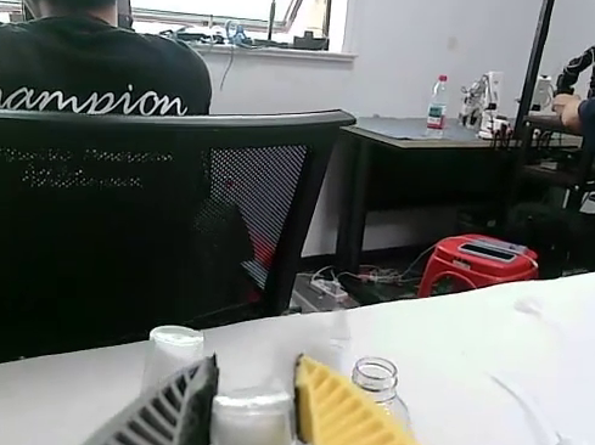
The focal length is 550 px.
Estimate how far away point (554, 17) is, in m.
2.244
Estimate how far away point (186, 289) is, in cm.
60.9
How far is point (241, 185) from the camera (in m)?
0.539
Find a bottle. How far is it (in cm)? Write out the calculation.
Position in the image: (437, 107)
Opposite edges: (434, 137), (440, 76)
Size in the image = sqrt((440 - 434)**2 + (137 - 76)**2) = 61 px
Real size ~ 18.9 cm
Distance = focal length * real size / size in the image = 550 * 18.9 / 61 = 170.4 cm
